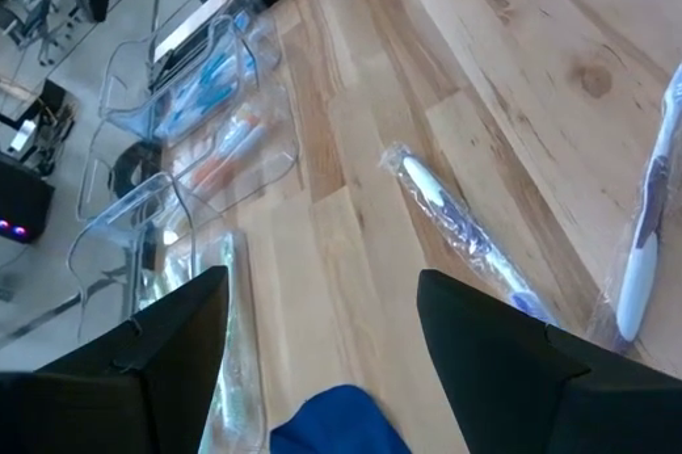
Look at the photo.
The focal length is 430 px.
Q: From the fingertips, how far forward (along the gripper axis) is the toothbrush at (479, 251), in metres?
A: 0.176 m.
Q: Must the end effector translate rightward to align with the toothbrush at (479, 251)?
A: Yes.
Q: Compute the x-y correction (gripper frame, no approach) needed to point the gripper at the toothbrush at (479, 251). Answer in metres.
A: Right by 0.123 m and down by 0.065 m.
